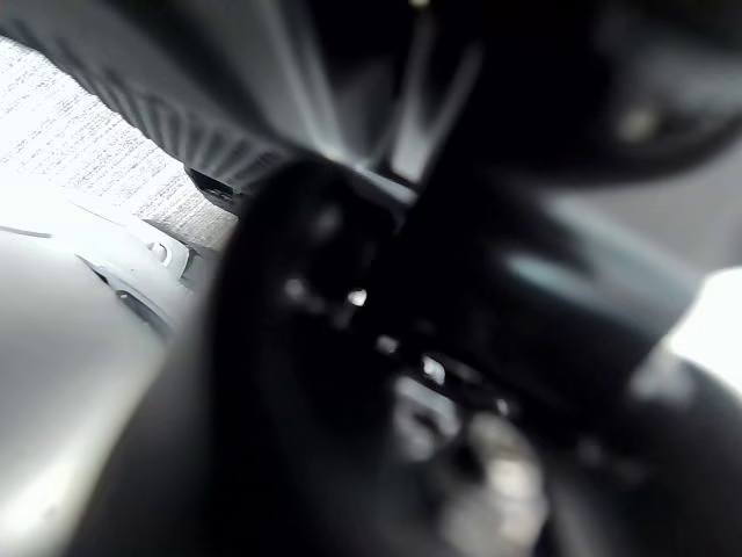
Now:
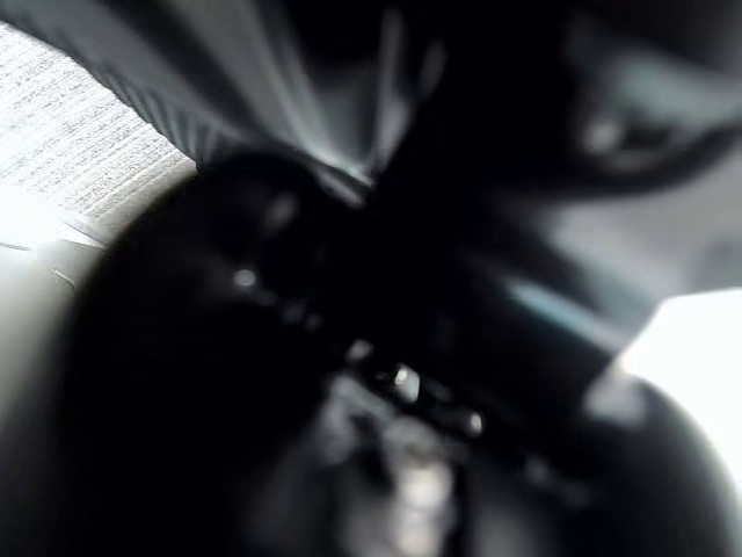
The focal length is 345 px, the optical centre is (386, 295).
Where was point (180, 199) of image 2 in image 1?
moved
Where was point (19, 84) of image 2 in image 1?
[13, 64]
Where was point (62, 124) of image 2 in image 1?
[57, 102]
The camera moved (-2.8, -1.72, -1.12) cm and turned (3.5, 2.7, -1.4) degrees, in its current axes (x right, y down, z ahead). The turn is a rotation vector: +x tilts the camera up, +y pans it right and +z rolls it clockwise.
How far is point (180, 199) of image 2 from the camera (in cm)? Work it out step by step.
Same point in image 1: it moved, so can't triangulate
Estimated depth ≈ 10.6 cm
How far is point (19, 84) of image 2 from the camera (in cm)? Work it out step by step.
Same point in image 1: (13, 64)
Lens distortion: too large to triangulate
Estimated depth ≈ 58.3 cm
